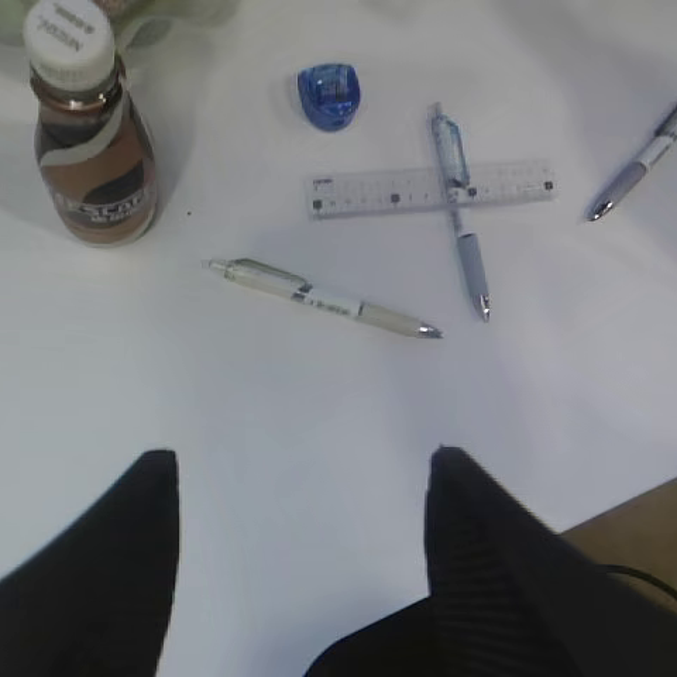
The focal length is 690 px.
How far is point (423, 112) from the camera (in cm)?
46.6
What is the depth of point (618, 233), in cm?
46.7
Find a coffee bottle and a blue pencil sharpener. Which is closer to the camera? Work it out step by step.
Coffee bottle: pixel (90, 144), depth ≈ 30.3 cm
Blue pencil sharpener: pixel (329, 85), depth ≈ 44.0 cm
Compare the depths: 30.3 < 44.0
Closer: coffee bottle
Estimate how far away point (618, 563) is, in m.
1.267
